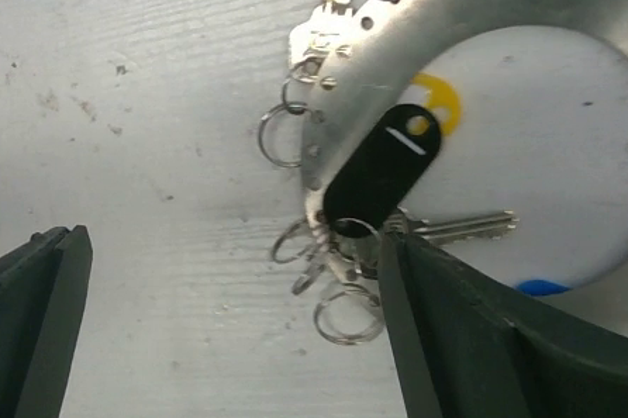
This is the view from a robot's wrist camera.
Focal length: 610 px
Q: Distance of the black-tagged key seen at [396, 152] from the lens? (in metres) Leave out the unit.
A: 0.198
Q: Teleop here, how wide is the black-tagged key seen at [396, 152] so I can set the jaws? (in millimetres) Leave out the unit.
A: 22
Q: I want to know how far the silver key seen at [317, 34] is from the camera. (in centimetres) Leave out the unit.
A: 20.4
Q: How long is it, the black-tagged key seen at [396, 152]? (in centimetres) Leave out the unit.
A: 5.1
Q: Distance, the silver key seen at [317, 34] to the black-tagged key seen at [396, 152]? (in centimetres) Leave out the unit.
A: 4.7
